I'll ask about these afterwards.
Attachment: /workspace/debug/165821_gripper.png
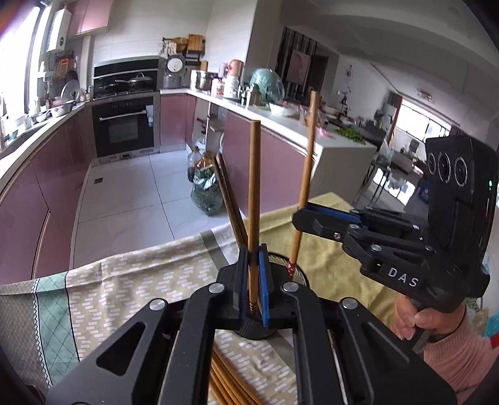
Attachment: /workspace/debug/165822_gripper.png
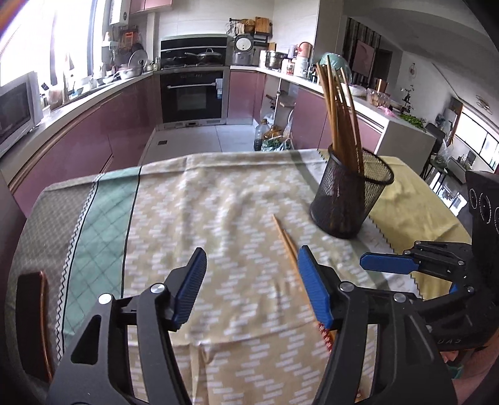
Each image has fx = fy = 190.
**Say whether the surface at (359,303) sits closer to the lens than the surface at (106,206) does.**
yes

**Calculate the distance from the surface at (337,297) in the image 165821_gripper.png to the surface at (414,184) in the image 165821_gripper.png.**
4.63 m

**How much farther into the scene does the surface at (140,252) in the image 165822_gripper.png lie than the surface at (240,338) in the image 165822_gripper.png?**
0.05 m

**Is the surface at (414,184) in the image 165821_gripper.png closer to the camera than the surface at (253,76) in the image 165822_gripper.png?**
no

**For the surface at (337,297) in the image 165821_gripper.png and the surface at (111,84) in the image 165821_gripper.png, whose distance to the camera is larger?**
the surface at (111,84) in the image 165821_gripper.png

